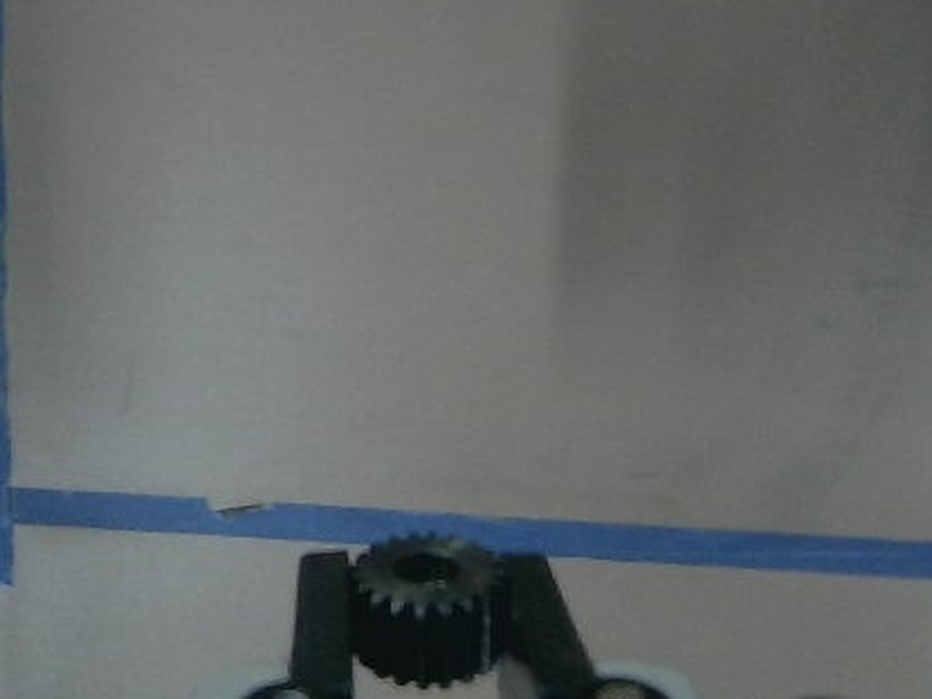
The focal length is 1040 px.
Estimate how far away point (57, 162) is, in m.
0.247
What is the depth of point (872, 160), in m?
0.239
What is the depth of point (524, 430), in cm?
25.5
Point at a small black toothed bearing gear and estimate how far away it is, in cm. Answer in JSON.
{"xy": [427, 592], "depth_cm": 14.2}
